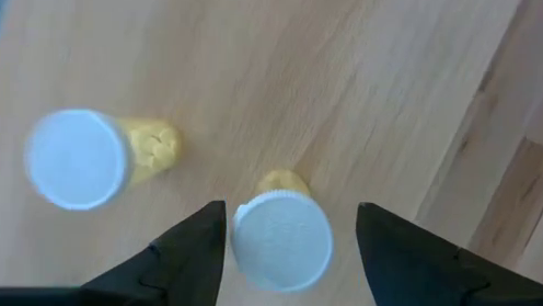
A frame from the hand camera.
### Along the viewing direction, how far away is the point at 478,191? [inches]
The point at 478,191 sits about 11.5in away.

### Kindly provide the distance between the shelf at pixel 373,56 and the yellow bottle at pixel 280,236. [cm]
Looks like 8.9cm.

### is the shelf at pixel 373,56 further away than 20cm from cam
No

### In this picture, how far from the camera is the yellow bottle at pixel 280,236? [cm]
The camera is 9.0cm from the yellow bottle at pixel 280,236.

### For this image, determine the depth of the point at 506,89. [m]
It's 0.284m away.

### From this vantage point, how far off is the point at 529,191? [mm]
291mm, roughly.

